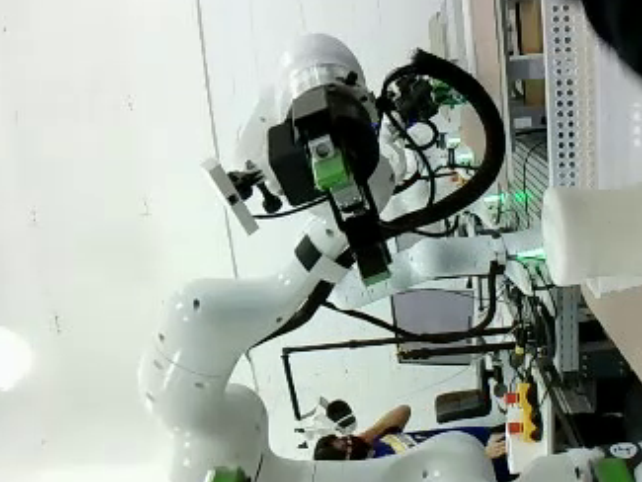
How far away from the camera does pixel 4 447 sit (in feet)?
13.689

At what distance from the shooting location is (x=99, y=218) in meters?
4.314

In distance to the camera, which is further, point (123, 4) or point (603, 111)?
point (123, 4)

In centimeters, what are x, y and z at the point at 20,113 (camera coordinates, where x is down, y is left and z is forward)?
(-80.3, 185.8, 409.6)

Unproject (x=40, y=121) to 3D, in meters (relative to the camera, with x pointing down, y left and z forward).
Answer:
(-0.750, 1.730, 4.124)

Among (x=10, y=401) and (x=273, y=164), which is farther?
(x=10, y=401)

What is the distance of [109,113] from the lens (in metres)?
4.150

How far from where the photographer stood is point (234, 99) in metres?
4.176

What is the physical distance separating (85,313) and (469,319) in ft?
9.370

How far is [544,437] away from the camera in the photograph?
77.39 inches

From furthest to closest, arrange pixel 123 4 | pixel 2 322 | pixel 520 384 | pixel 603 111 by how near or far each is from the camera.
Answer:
pixel 2 322
pixel 123 4
pixel 520 384
pixel 603 111

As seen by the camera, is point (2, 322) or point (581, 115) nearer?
point (581, 115)

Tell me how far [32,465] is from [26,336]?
0.868m

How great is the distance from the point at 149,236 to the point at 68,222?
0.532 metres

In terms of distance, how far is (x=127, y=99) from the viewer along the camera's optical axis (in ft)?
13.569

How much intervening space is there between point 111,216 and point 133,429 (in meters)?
1.372

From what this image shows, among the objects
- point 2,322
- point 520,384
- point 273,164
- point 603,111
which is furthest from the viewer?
point 2,322

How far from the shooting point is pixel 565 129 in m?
0.762

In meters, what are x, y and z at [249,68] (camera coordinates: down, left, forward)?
(-1.025, 0.431, 4.134)

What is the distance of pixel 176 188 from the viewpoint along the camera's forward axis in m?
4.304

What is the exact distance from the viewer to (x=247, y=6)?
4041 millimetres

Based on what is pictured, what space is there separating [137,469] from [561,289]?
3.050 m

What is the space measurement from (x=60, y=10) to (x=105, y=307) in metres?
1.883
